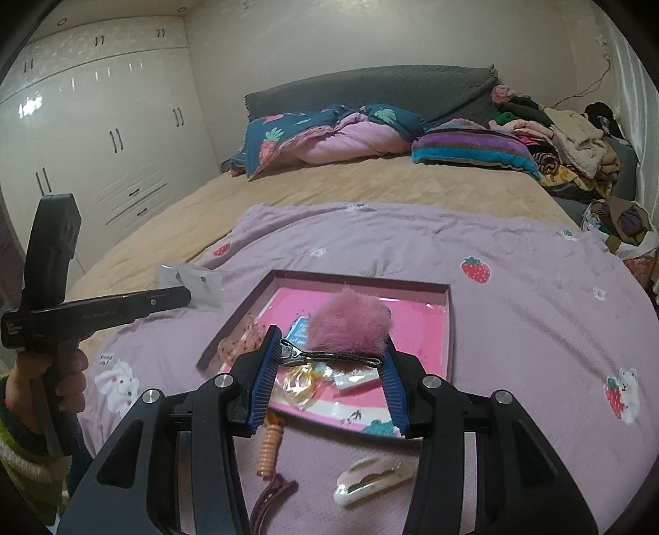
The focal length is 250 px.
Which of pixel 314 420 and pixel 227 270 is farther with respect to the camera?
pixel 227 270

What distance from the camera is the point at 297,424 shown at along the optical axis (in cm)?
24.8

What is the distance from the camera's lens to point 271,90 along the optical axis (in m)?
1.839

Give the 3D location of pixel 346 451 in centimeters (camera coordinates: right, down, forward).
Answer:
(2.0, 18.9, 21.4)

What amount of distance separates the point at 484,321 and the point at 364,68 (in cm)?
214.1

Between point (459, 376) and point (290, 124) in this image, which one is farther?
point (290, 124)

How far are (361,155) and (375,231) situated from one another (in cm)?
82.3

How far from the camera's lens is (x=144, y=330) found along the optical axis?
416 millimetres

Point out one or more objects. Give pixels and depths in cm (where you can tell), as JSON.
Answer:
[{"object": "pink fluffy pompom hair clip", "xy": [348, 326], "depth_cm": 10.1}, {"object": "peach coiled hair tie", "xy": [270, 448]}]

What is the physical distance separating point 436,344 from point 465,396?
0.260m

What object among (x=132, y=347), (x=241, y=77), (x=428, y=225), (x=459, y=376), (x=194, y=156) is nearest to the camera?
(x=459, y=376)

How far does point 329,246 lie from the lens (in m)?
0.539

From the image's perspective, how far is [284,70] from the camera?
1.780m

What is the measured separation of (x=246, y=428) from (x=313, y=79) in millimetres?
2349

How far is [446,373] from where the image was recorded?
0.242 meters

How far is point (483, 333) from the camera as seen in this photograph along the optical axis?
29.3 centimetres

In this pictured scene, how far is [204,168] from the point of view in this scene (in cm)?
245.5

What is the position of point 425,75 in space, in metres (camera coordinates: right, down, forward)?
(0.744, -1.489, 1.390)
